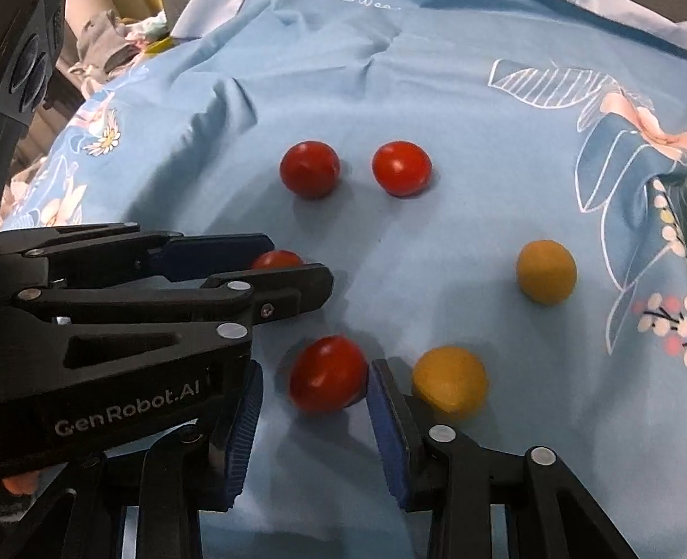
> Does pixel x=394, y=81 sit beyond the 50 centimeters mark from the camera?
no
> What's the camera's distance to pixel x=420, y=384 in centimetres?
10.8 centimeters
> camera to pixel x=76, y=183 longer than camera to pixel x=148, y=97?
no
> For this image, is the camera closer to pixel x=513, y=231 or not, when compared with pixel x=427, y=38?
yes
